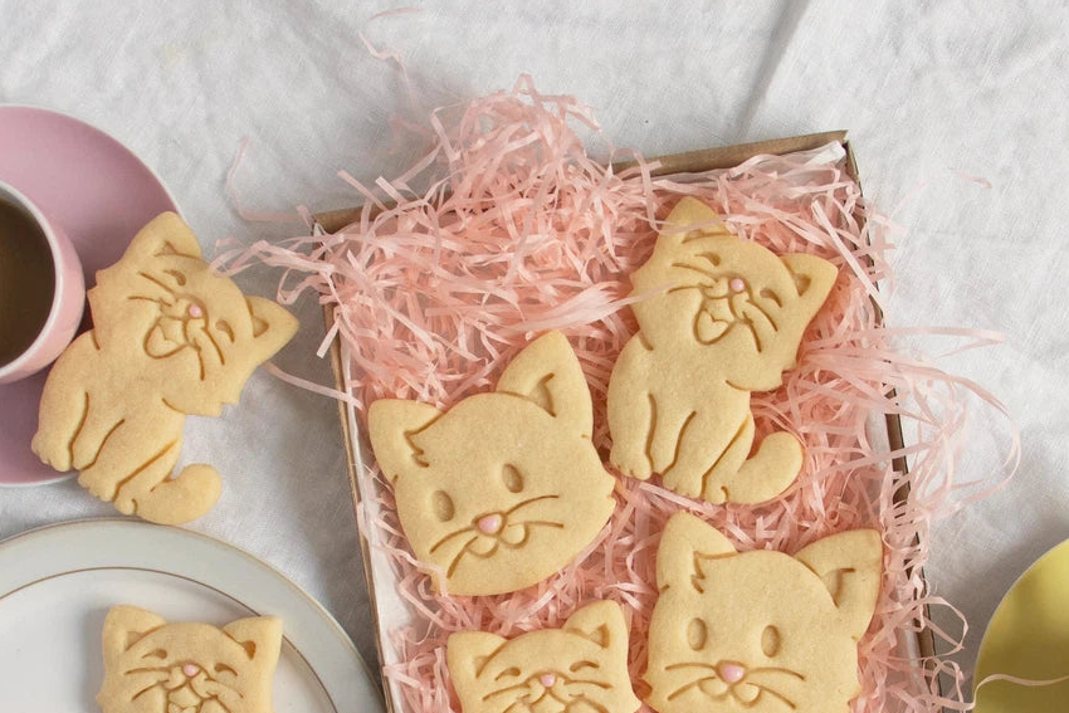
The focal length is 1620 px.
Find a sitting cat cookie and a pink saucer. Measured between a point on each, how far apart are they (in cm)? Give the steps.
Sitting cat cookie: pixel (152, 374), depth ≈ 48.7 cm
Pink saucer: pixel (71, 200), depth ≈ 49.9 cm
Offset in the image plane ≈ 6.1 cm
Depth offset = 49.9 − 48.7 = 1.2 cm
Straight-line distance = √(offset in the image plane² + depth offset²) = √(6.1² + 1.2²) = 6.2 cm
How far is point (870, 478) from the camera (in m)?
0.487
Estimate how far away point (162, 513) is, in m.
0.493
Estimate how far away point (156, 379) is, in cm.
48.7
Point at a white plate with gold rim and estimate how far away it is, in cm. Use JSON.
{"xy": [44, 698], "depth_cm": 50.9}
